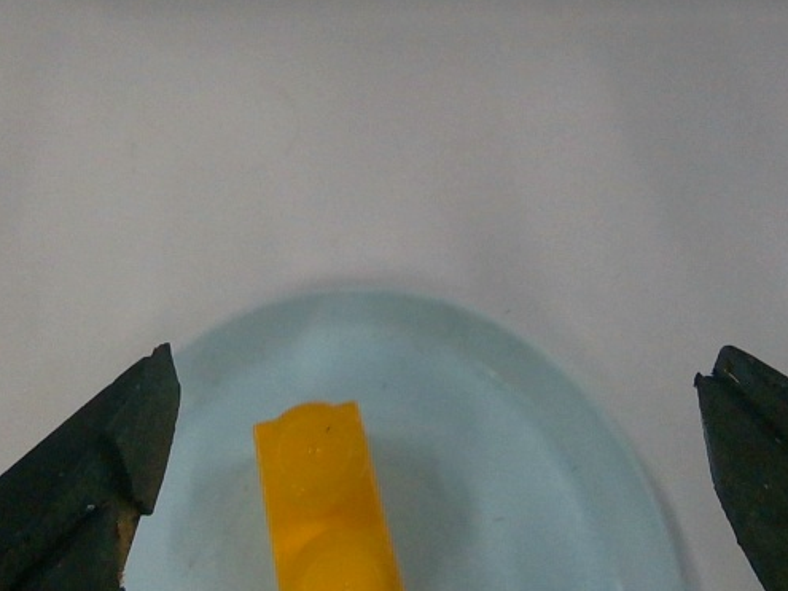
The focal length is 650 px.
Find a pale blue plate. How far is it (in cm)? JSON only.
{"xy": [527, 397], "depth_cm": 22.2}
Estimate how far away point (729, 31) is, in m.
0.35
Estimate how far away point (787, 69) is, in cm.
34.0
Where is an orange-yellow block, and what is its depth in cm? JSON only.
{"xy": [328, 499], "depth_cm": 15.5}
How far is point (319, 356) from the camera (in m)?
0.23
